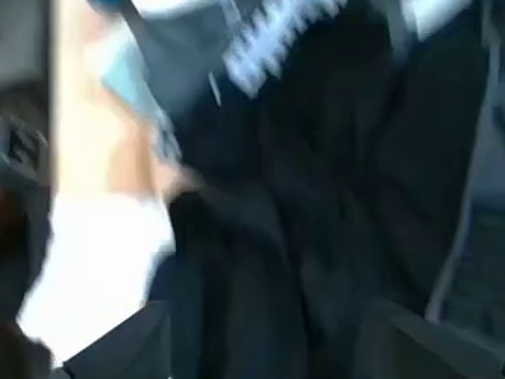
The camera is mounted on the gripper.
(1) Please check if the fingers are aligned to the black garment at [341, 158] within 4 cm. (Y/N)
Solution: N
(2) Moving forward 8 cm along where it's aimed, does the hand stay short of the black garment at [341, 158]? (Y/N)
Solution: Y
